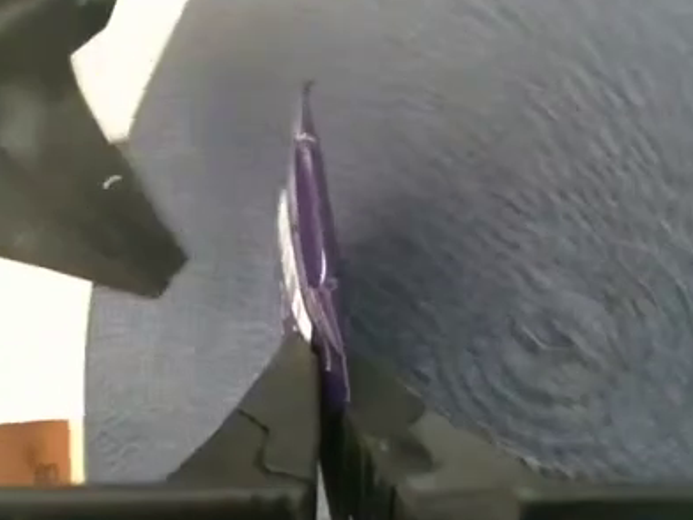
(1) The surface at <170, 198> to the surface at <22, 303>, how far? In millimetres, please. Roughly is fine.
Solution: 132
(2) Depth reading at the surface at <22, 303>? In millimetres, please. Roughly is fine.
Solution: 285
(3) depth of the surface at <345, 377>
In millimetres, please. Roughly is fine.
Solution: 86
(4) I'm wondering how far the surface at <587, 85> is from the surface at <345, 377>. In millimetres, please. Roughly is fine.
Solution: 91
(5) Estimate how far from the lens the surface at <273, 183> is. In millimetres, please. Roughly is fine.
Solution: 186
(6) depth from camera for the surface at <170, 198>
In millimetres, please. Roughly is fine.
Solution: 217
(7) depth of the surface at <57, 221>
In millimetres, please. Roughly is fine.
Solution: 139
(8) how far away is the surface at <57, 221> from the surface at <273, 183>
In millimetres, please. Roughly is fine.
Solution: 70
